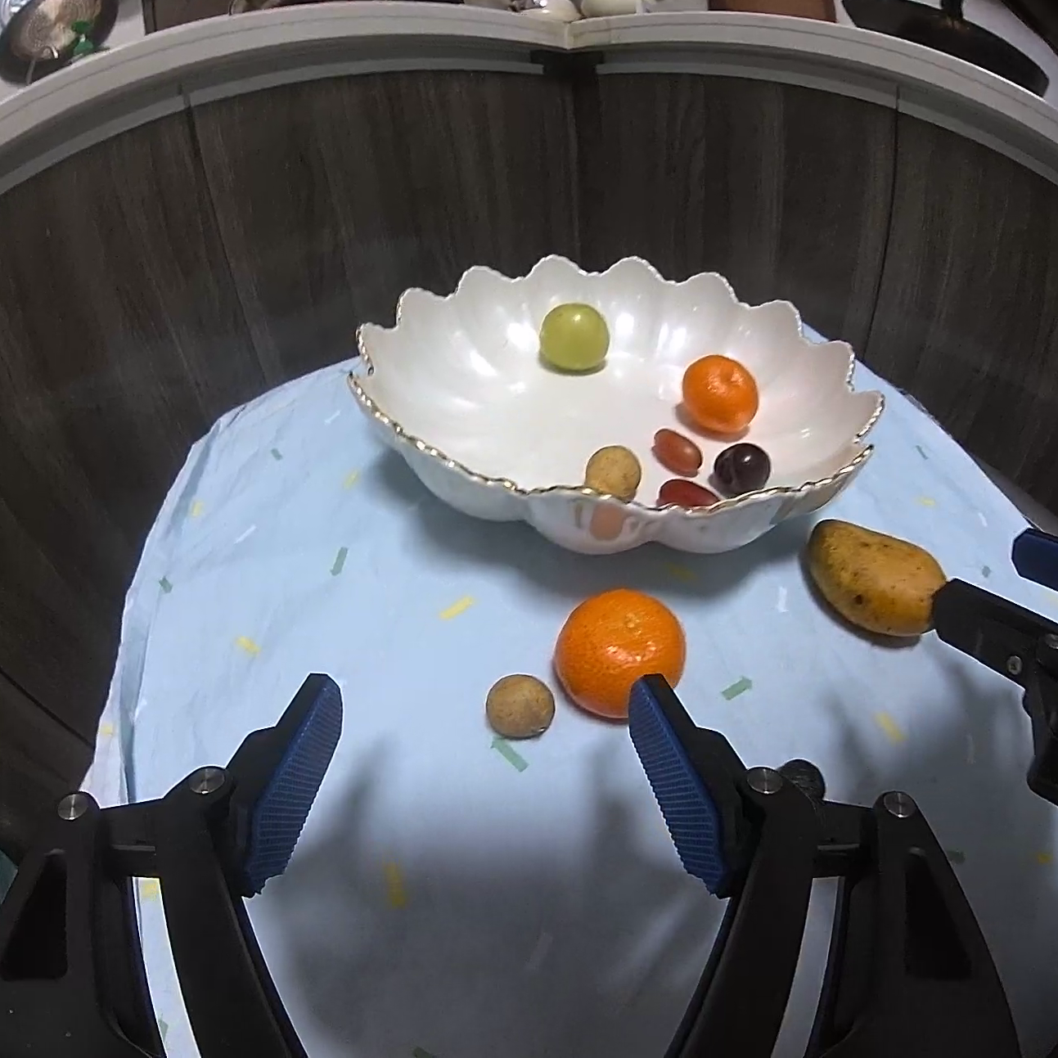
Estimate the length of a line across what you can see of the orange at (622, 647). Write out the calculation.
Real size ≈ 4.4 cm
Endpoints: (563, 687), (673, 613)
Size in pixels = √((673 − 563)² + (687 − 613)²) = 133 px
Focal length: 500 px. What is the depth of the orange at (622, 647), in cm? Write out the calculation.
Depth = focal length × real size ÷ size in pixels = 500 × 4.4 ÷ 133 = 16.5 cm
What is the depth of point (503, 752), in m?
0.16
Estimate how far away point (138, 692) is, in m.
0.18
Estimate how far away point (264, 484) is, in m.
0.27
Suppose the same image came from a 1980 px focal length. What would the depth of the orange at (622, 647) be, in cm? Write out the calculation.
Depth = focal length × real size ÷ size in pixels = 1980 × 4.4 ÷ 133 = 65.5 cm
